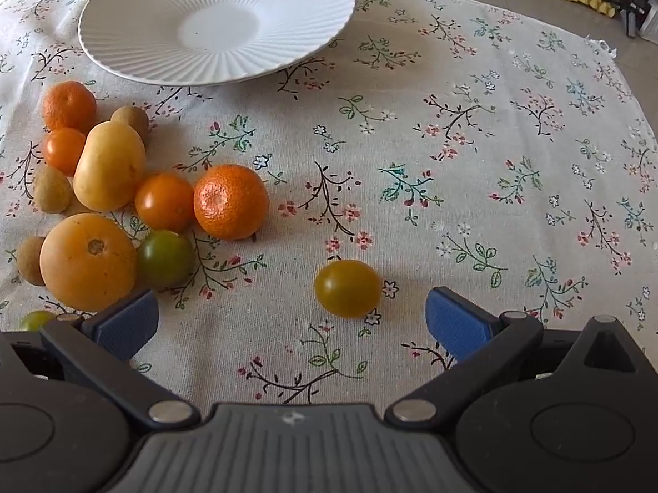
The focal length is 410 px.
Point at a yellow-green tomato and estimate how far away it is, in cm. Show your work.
Location: (345, 285)
Endpoints: (314, 288), (381, 288)
Apparent span = 381 - 314 = 67 px
True span ≈ 3.1 cm
Depth = focal length × true span / apparent span = 410 × 3.1 / 67 = 19.0 cm
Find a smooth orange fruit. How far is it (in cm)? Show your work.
Location: (231, 200)
Endpoints: (194, 202), (269, 202)
Apparent span = 269 - 194 = 75 px
True span ≈ 3.7 cm
Depth = focal length × true span / apparent span = 410 × 3.7 / 75 = 20.2 cm
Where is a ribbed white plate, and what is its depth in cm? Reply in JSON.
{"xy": [237, 7], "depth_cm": 31.9}
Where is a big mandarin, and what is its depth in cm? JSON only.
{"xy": [68, 105], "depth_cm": 23.2}
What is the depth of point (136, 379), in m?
0.064
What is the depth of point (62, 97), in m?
0.232
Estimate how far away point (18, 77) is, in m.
0.274
